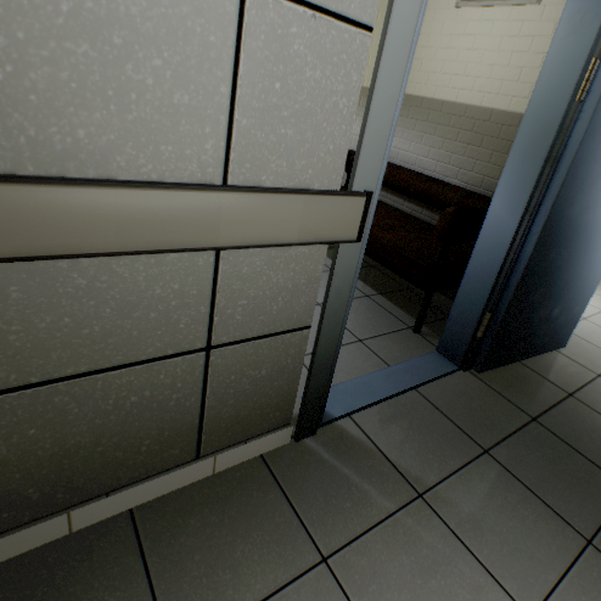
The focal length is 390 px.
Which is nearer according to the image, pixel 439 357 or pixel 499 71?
pixel 439 357

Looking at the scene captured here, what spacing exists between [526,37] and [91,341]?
332 cm

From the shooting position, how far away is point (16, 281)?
0.93 meters

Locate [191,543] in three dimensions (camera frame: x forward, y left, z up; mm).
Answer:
(1381, 350, -800)

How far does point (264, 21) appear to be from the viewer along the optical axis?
0.91m

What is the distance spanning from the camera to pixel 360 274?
11.9 ft

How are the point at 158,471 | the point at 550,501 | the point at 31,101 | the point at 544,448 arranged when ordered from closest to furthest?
the point at 31,101 → the point at 158,471 → the point at 550,501 → the point at 544,448

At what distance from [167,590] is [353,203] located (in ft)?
4.31

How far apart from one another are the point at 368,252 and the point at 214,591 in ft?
7.47

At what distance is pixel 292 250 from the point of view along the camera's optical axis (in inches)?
50.8

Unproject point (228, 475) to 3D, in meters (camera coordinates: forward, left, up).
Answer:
(1.62, 0.27, -0.68)

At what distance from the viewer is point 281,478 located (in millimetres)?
1631

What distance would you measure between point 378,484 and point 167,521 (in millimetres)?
820

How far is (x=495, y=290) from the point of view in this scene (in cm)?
220

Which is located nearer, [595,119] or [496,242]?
[595,119]

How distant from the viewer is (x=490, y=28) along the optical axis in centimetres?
278

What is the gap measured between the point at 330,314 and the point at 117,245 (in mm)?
795

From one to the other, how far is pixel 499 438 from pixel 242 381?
4.67 ft

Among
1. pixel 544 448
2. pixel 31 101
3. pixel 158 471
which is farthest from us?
pixel 544 448

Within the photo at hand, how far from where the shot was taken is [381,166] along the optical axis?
1.27 meters

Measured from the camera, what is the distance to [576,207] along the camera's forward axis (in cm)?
202

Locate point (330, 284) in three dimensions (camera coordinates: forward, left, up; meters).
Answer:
(1.42, -0.12, 0.06)

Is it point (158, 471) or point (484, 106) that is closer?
point (158, 471)
